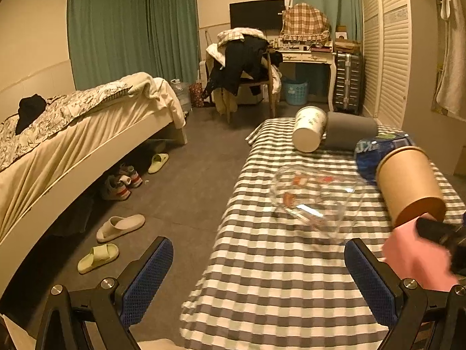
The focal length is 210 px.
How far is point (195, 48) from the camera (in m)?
2.627
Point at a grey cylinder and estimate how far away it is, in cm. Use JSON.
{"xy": [346, 130], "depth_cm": 35.2}
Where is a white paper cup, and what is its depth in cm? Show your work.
Pixel: (310, 125)
Edge pixels: (294, 126), (323, 132)
Apparent span = sqrt((323 - 294)^2 + (132 - 126)^2) = 30 px
True span: about 5.4 cm
Distance = focal length * true span / apparent span = 210 * 5.4 / 30 = 37.8 cm
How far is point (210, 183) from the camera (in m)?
1.222
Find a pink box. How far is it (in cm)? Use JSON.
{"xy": [412, 256], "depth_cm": 12.7}
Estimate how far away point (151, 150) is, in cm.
154.6
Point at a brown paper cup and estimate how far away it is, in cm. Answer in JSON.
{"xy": [408, 185], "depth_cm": 19.0}
